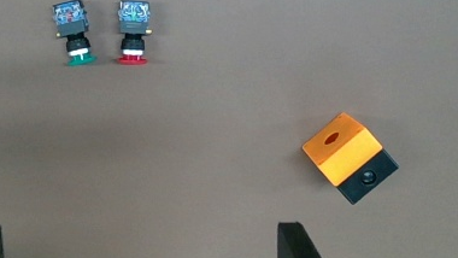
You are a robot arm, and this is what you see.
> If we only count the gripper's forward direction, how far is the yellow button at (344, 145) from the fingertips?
Roughly 36.5 cm ahead of the tips.
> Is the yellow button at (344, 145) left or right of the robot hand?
Right, as far as I can tell.
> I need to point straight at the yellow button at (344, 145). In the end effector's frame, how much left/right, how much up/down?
Move the gripper 21.4 cm to the right and 7.9 cm down.
